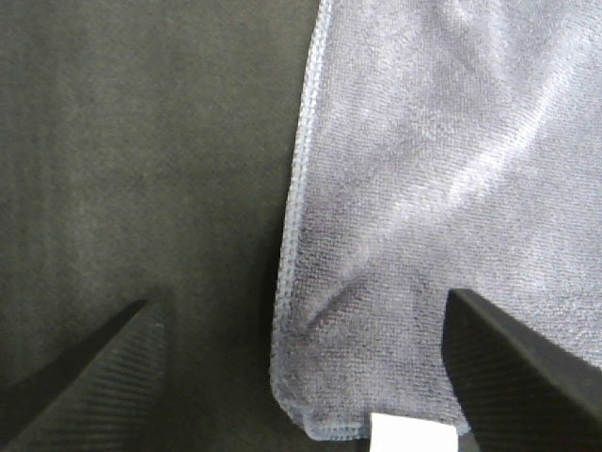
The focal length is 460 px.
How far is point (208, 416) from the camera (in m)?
0.140
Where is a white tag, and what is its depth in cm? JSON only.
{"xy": [413, 432], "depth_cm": 14.9}
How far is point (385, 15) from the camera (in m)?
0.177
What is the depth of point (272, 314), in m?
0.149
